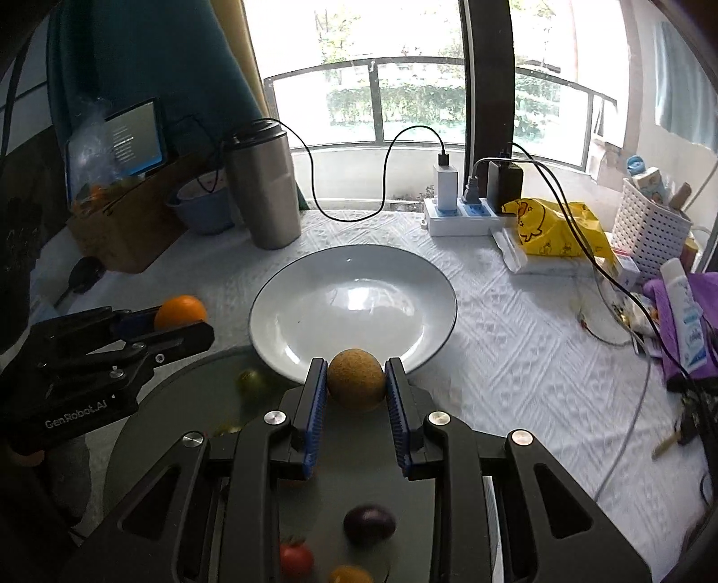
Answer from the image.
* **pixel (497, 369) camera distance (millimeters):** 195
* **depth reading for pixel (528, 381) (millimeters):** 180
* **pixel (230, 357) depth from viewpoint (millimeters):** 234
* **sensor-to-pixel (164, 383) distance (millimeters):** 212
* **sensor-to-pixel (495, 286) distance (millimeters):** 265
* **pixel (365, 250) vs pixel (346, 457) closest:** pixel (346, 457)
